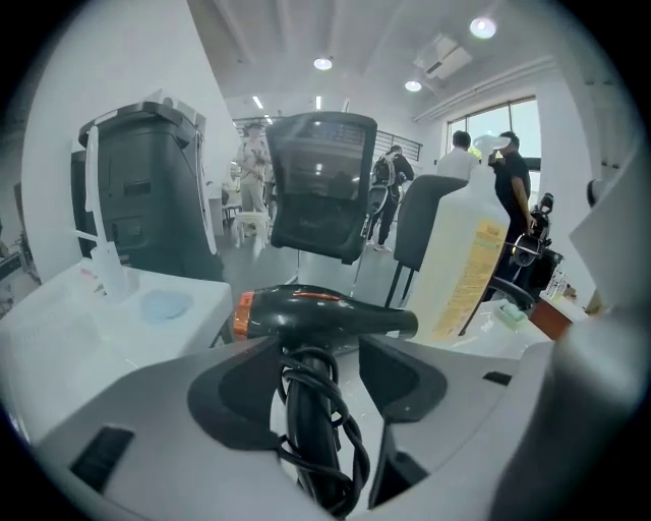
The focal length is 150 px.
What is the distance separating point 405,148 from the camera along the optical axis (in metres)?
4.929

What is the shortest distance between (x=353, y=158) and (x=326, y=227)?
336mm

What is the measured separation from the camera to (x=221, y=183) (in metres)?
2.494

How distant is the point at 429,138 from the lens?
14.077 feet

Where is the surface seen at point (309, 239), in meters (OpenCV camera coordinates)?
(-0.079, -0.107, 0.775)

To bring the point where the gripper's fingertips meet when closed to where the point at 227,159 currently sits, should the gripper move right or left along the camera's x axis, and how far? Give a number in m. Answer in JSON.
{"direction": "left", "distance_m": 2.050}

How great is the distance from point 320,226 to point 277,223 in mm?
250

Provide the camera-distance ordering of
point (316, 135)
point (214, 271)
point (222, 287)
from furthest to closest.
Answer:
point (214, 271), point (316, 135), point (222, 287)

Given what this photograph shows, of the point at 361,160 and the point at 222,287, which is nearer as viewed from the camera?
the point at 222,287

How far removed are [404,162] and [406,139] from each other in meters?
5.108

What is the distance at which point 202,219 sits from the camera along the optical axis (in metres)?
0.730

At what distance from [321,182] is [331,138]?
0.629 feet

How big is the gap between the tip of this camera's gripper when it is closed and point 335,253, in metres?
0.628

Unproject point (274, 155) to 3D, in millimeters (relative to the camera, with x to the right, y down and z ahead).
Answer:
(-237, -491, 613)

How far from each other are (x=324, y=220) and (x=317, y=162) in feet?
0.882

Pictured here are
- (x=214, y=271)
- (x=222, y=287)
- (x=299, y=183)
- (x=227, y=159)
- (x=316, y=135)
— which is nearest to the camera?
(x=222, y=287)

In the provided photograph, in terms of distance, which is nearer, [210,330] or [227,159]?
[210,330]

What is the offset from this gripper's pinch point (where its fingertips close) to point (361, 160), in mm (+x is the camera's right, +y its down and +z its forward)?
(133, -443, 415)

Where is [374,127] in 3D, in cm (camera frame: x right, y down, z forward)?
(17.3, -46.6, 42.4)

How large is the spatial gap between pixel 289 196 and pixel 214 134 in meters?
2.726

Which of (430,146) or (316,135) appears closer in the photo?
(316,135)

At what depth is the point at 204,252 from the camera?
776mm

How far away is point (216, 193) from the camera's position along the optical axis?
5.902ft

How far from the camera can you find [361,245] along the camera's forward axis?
720 millimetres

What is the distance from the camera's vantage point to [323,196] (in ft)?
2.254

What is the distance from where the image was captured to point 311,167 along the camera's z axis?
605 mm

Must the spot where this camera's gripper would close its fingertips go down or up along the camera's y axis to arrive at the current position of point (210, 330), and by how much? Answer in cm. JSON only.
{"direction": "down", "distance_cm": 5.8}
